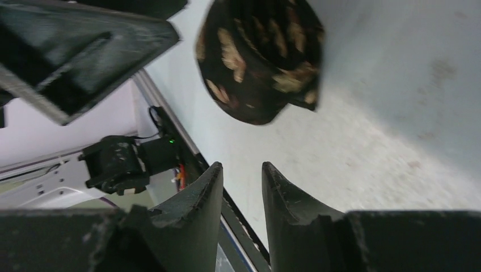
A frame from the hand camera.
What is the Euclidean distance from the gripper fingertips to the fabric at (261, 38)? 0.079 meters
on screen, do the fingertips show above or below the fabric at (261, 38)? below
